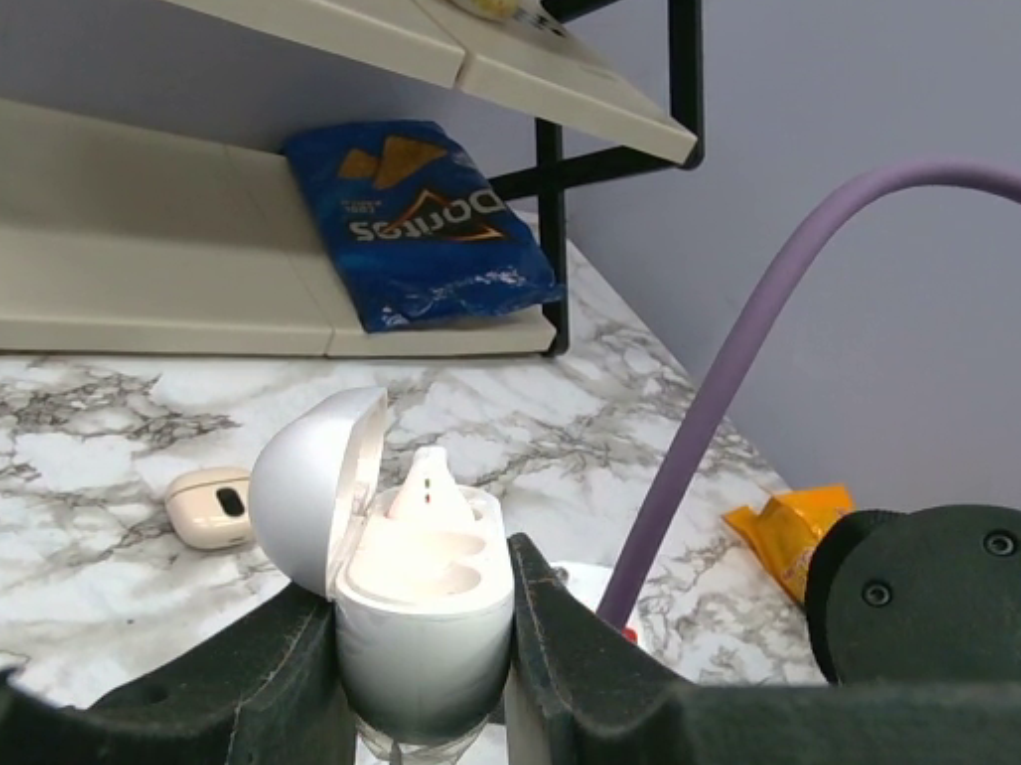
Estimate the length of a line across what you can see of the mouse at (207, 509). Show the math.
Real size ≈ 4.3 cm
Opposite edges: (206, 470), (209, 549)
Size in the image = √((209 − 206)² + (549 − 470)²) = 79 px
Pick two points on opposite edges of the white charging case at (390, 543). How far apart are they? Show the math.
Real size ≈ 4.8 cm
Opposite edges: (314, 408), (486, 713)
Size in the image = √((486 − 314)² + (713 − 408)²) = 350 px
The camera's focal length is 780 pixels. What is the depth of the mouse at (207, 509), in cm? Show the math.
Distance from the camera = focal length × real size ÷ size in the image = 780 × 4.3 ÷ 79 = 42.5 cm
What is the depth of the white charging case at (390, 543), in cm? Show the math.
Distance from the camera = focal length × real size ÷ size in the image = 780 × 4.8 ÷ 350 = 10.7 cm
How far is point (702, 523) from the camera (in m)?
0.67
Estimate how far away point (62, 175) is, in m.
0.53
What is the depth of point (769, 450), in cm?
85.9
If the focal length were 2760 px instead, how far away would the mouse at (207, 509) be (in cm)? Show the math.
Distance from the camera = focal length × real size ÷ size in the image = 2760 × 4.3 ÷ 79 = 150.2 cm
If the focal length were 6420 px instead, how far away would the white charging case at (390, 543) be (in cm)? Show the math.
Distance from the camera = focal length × real size ÷ size in the image = 6420 × 4.8 ÷ 350 = 88.0 cm
